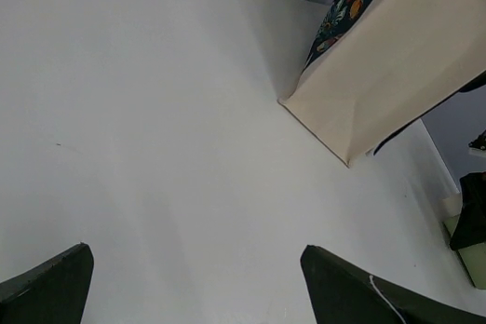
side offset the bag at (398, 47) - 0.233 m to the right
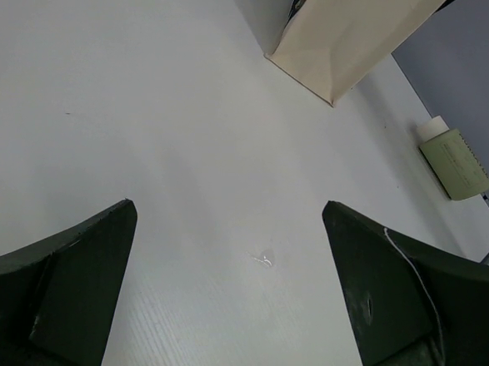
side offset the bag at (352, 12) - 0.164 m to the right
